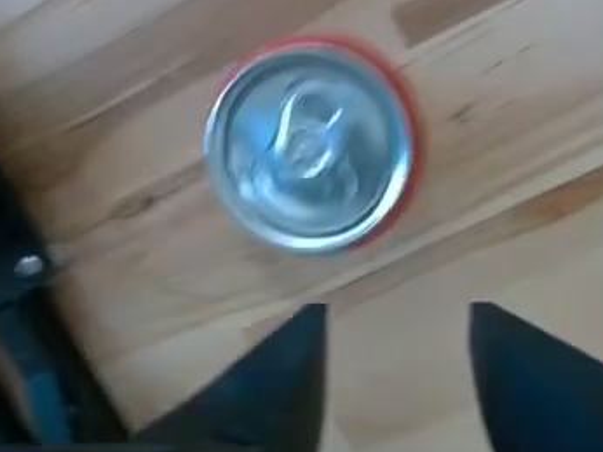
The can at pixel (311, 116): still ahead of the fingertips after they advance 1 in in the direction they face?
yes
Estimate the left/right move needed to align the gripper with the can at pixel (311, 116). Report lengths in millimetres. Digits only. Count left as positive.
21
